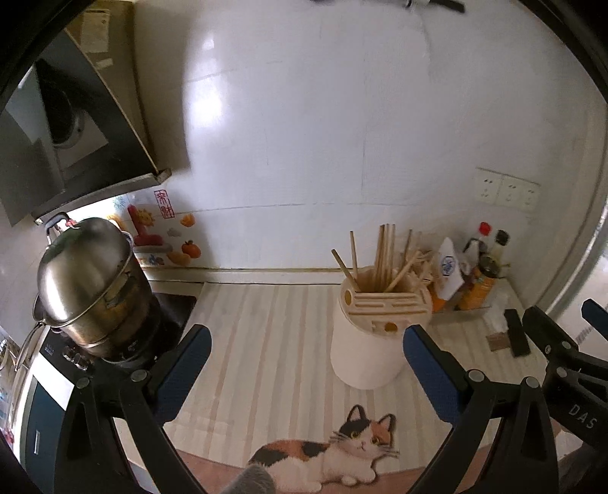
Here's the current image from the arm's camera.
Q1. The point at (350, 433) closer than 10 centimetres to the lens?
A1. no

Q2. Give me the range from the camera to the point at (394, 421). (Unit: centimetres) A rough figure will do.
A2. I'd estimate 34 centimetres.

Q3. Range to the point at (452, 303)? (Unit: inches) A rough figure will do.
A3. That's 18 inches.

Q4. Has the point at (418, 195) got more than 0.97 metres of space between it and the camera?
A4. no

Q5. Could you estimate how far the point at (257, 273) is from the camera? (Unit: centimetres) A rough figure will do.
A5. Looks like 62 centimetres.

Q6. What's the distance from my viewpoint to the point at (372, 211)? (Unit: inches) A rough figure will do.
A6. Around 19 inches.

